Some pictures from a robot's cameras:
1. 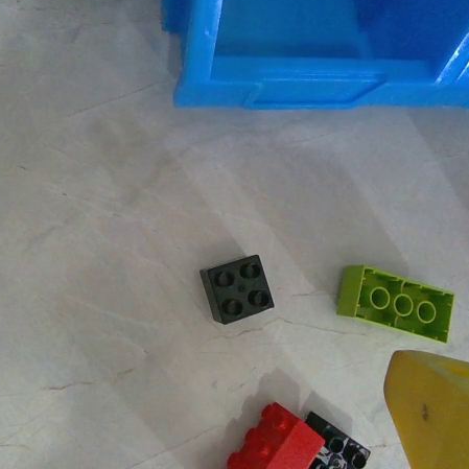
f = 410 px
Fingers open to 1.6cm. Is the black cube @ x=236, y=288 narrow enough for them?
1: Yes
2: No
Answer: 2
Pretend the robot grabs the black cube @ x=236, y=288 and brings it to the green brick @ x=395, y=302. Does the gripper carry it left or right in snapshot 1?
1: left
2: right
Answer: 2
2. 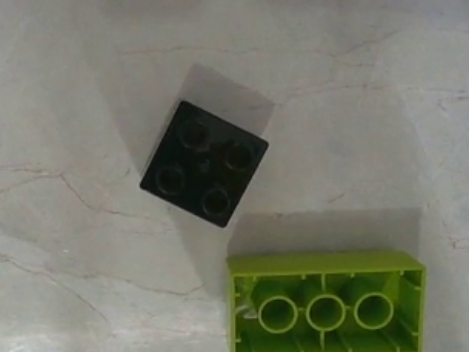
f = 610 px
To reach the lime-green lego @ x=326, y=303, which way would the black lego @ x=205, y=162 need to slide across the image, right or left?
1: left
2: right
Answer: 2
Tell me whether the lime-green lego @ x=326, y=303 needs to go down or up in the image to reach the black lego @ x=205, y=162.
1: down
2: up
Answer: 2
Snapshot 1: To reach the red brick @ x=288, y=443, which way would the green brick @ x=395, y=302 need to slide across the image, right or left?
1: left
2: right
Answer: 1
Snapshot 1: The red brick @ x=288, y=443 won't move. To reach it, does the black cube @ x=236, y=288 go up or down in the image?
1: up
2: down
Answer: 2
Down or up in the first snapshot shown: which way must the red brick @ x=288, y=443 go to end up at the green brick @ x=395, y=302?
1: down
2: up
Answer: 2
